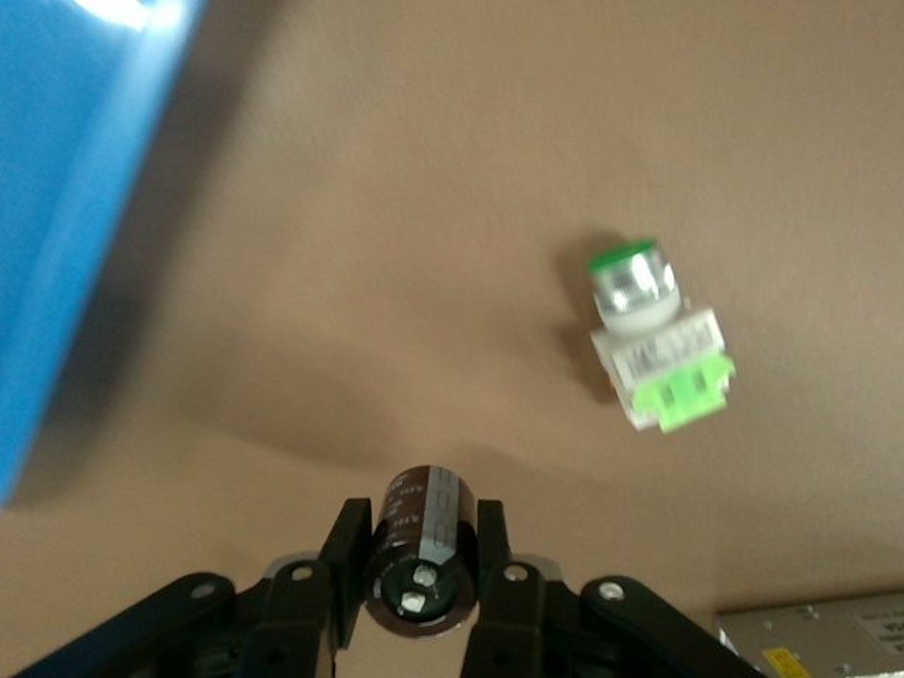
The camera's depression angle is 76°.
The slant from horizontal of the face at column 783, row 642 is 89°.
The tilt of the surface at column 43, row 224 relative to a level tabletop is 4°.
